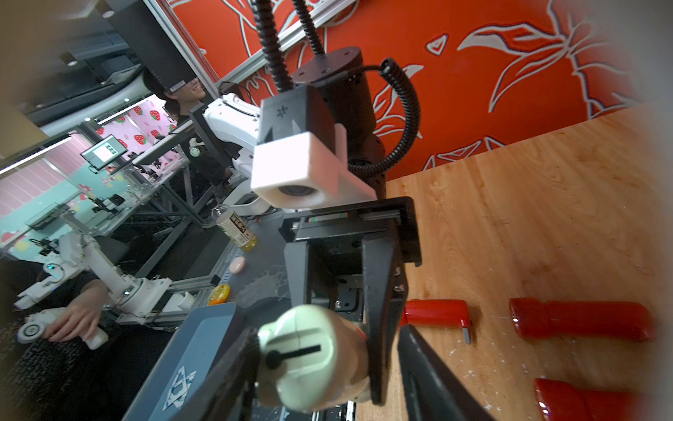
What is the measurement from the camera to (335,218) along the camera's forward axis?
167mm

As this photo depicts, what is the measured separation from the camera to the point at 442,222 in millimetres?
503

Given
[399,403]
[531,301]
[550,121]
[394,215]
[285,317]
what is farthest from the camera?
[550,121]

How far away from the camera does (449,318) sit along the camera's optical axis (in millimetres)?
345

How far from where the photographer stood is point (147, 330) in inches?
30.85

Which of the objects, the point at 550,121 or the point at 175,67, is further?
the point at 175,67

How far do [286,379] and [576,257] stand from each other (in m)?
0.460

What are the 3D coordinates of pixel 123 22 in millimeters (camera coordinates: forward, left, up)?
(656, 576, 475)

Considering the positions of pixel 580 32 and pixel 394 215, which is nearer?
pixel 394 215

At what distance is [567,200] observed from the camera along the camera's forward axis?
41.1 cm

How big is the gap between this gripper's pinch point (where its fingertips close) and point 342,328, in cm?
0.6

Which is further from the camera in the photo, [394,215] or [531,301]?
[531,301]

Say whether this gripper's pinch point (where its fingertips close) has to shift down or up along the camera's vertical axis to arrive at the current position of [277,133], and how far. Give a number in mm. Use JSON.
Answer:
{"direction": "up", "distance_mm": 82}

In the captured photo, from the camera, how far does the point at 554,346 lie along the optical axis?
0.962 feet

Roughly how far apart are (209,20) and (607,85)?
36.23 inches

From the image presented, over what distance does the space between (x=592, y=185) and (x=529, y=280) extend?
217 mm

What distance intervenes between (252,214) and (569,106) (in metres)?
0.958

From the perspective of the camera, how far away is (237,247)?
0.855 meters

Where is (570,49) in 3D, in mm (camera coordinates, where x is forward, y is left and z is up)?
(490, -504, 301)

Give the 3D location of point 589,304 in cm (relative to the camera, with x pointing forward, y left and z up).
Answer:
(27.9, -30.9, -11.0)

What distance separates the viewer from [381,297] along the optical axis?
0.424ft

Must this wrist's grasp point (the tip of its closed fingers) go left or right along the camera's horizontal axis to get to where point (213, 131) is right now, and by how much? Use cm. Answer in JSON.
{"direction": "left", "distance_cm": 19.5}

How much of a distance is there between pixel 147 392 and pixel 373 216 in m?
0.701

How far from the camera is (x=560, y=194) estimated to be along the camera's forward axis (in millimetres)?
424

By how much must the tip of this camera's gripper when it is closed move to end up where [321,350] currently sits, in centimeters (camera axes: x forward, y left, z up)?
(-0.5, 0.3, -0.1)

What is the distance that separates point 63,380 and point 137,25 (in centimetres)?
93.4

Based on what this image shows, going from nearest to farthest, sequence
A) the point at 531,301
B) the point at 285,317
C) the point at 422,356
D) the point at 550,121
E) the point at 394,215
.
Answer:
the point at 422,356 < the point at 285,317 < the point at 394,215 < the point at 531,301 < the point at 550,121
